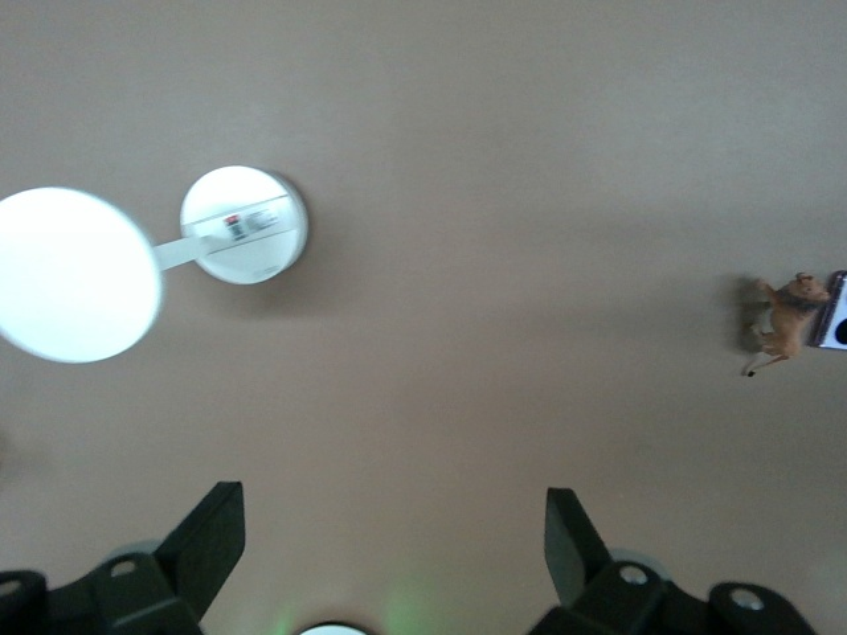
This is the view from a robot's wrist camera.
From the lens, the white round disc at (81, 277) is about 33.7 centimetres away.
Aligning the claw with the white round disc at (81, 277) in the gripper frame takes 21.9 centimetres left and 7.7 centimetres up.
